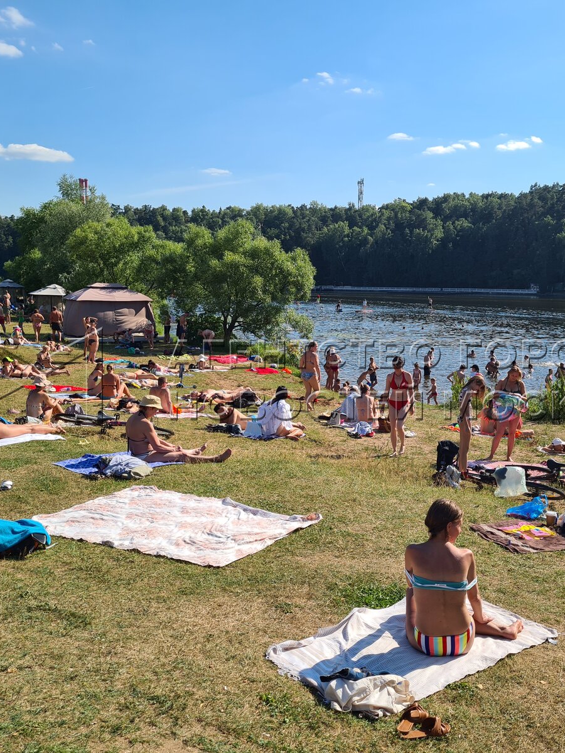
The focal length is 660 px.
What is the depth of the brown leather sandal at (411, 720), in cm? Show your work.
Edges: (414, 702), (414, 738)
Real span ≈ 22.3 cm
Apparent span = 738 - 702 = 36 px
Depth = focal length × real span / apparent span = 660 × 22.3 / 36 = 408.8 cm
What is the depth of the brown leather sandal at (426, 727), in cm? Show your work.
Edges: (397, 730), (449, 726)
Real span ≈ 30.8 cm
Apparent span = √((449 - 397)² + (730 - 726)²) = 52 px
Depth = focal length × real span / apparent span = 660 × 30.8 / 52 = 390.9 cm
